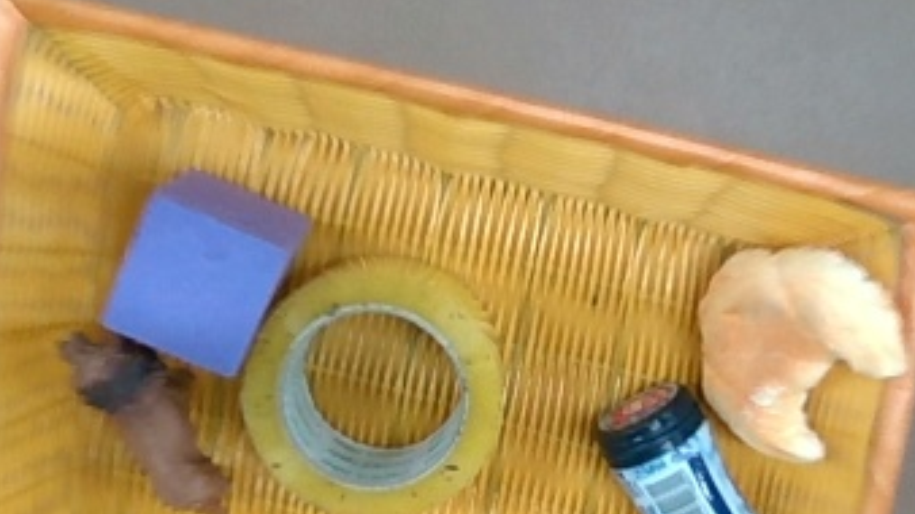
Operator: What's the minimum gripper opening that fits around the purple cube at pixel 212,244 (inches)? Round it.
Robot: I'd estimate 2 in.
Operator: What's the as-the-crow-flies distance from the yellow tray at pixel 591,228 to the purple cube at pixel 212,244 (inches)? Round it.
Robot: Around 6 in, point to point.
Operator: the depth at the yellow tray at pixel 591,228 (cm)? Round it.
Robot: Depth: 47 cm.
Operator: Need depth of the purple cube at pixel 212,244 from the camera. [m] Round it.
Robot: Estimated at 0.41 m.
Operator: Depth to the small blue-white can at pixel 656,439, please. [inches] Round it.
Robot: Looks like 17 in.
